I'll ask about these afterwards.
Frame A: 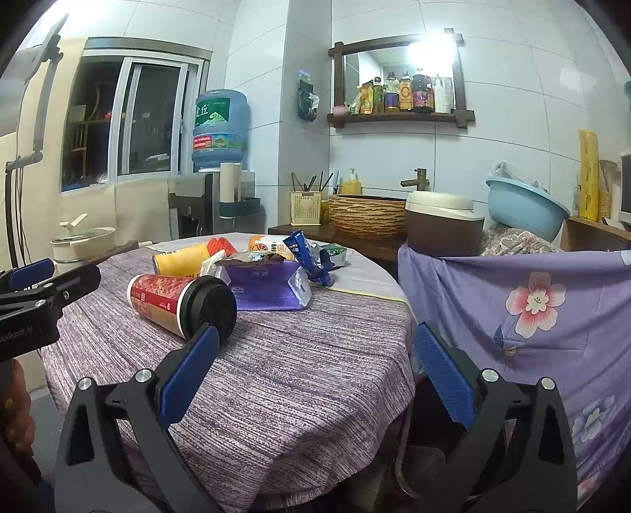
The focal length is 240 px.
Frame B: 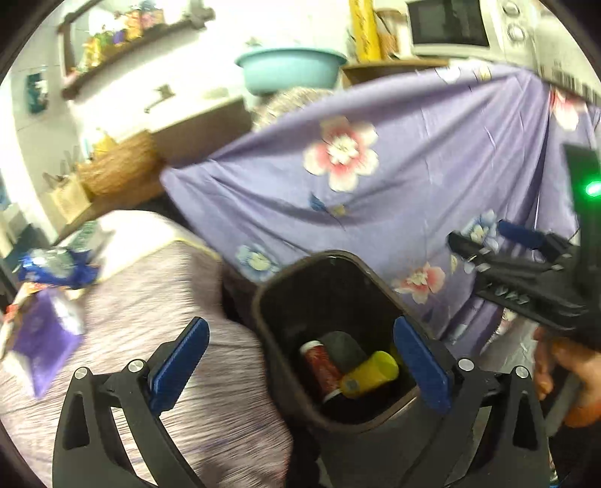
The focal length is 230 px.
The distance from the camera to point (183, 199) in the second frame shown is 20.3 inches.
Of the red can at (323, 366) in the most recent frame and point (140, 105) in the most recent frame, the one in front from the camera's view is the red can at (323, 366) in the most recent frame.
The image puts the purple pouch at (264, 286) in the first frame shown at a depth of 16.0 inches.
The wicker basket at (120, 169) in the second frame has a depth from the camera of 18.3 inches.
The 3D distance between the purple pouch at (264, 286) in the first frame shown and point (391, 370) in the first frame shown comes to 9.8 inches.
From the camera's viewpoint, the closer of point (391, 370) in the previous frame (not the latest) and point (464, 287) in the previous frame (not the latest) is point (391, 370) in the previous frame (not the latest).
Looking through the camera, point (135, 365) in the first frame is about 8.1 inches away.
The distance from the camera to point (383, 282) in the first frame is 19.2 inches.
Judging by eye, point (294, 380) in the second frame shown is 10.9 inches from the camera.
